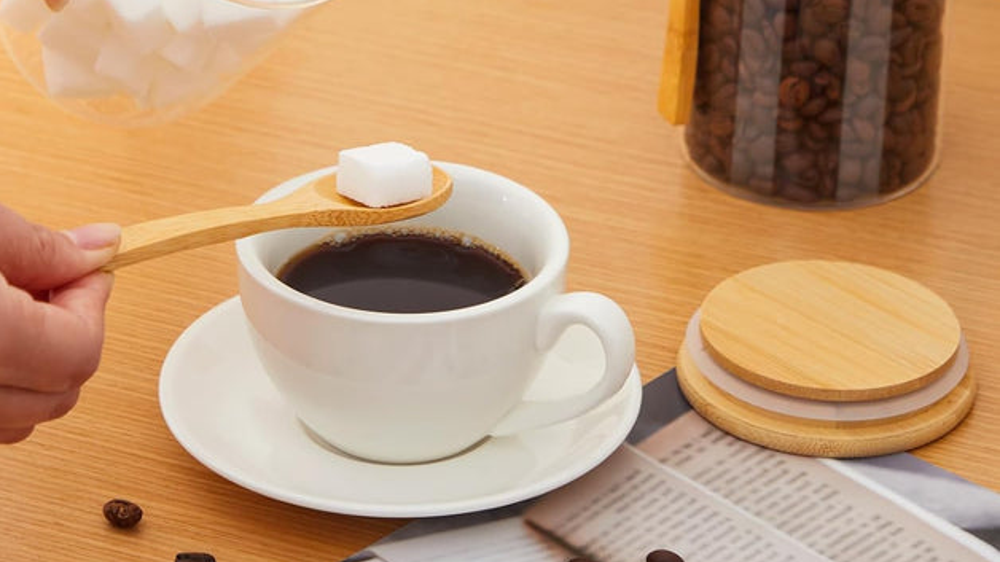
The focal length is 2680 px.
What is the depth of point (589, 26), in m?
1.11
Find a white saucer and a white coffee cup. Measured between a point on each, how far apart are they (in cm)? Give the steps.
White saucer: at (346, 484), depth: about 79.5 cm
White coffee cup: at (430, 352), depth: about 77.4 cm
Offset across the image: about 4.8 cm
Depth offset = 79.5 - 77.4 = 2.1 cm
Distance = sqrt(offset across the image^2 + depth offset^2) = sqrt(4.8^2 + 2.1^2) = 5.2 cm
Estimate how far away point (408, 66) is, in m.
1.07
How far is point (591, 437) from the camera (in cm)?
81.5
